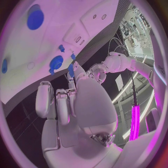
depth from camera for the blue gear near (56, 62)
Maybe 6.0 inches.
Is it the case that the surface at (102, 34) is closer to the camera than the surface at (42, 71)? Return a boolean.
False
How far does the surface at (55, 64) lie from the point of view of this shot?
It's roughly 6.0 inches from the lens.
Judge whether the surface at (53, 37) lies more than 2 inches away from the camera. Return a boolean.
True
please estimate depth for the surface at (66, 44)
Roughly 5.4 inches.
